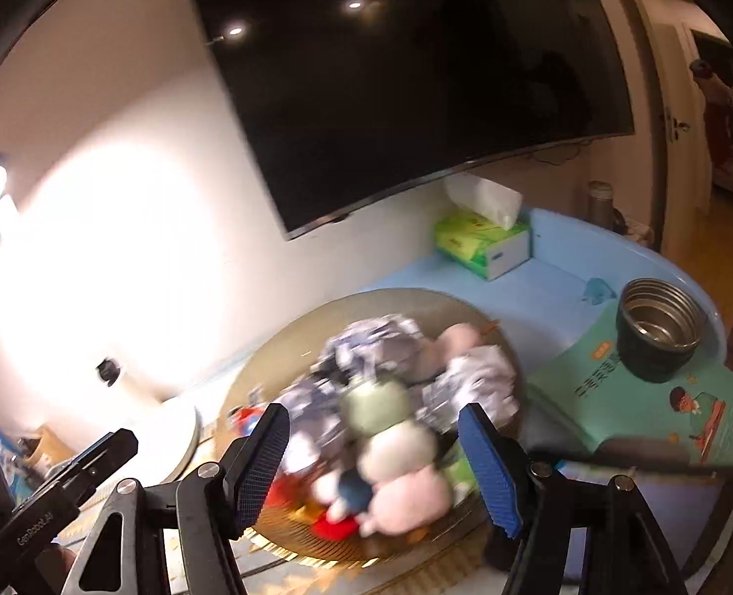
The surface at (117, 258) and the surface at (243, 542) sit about 14.7 in from each other.
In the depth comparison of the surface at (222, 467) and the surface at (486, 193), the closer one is the surface at (222, 467).
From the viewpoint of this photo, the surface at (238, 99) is 8.8 in away.
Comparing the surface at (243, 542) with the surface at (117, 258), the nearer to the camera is the surface at (243, 542).
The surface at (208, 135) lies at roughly 12.1 in from the camera.
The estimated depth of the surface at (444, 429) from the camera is 7.7 in.
